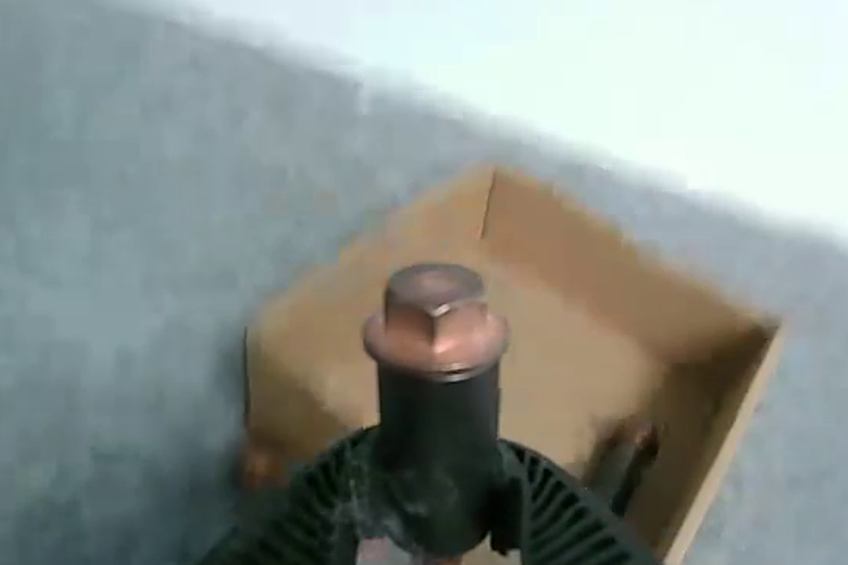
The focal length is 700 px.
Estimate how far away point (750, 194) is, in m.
0.451
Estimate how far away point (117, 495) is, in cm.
23.3
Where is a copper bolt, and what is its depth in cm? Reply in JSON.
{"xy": [434, 329], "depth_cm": 9.0}
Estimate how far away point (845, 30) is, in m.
0.381
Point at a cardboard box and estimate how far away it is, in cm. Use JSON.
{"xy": [620, 336], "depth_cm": 33.8}
